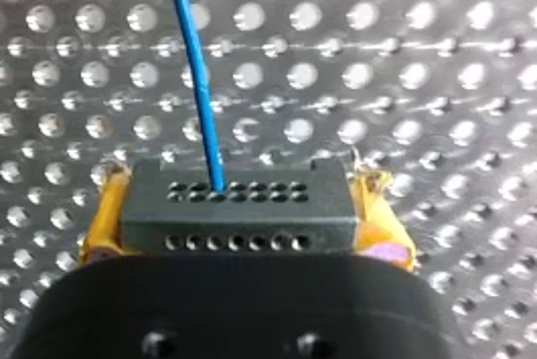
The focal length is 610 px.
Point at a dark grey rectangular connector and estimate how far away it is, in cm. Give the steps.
Pixel: (282, 209)
Edge pixels: (124, 206), (353, 206)
Apparent size = 353 − 124 = 229 px
Actual size ≈ 4.2 cm
Distance = focal length × actual size ÷ apparent size = 610 × 4.2 ÷ 229 = 11.2 cm
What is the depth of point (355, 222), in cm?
10.9
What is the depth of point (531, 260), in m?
0.238
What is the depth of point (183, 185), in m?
0.119
